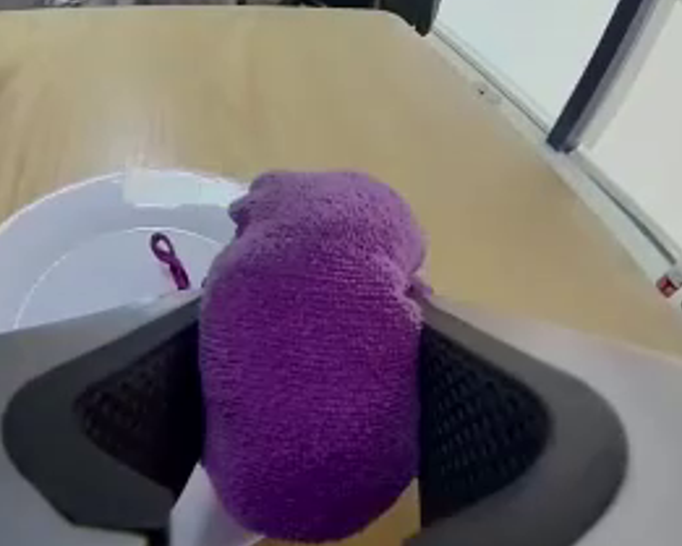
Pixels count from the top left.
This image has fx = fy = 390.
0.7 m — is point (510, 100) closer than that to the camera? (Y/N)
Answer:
N
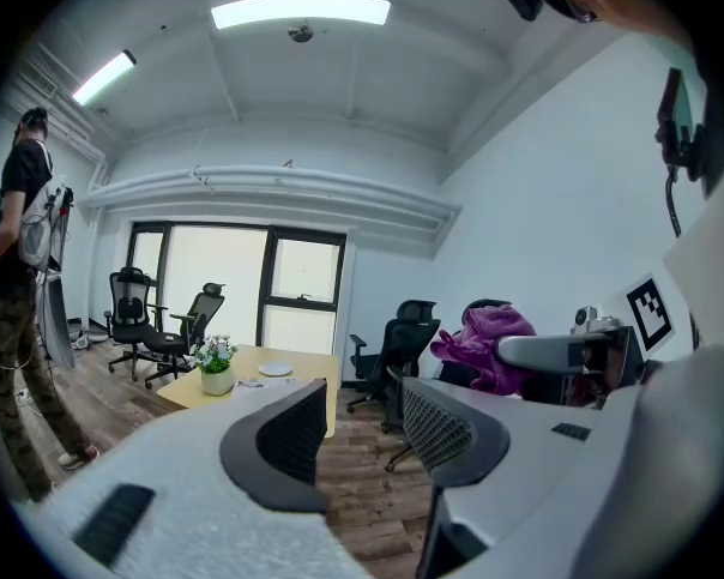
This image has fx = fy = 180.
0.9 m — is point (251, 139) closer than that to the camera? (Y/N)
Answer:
N
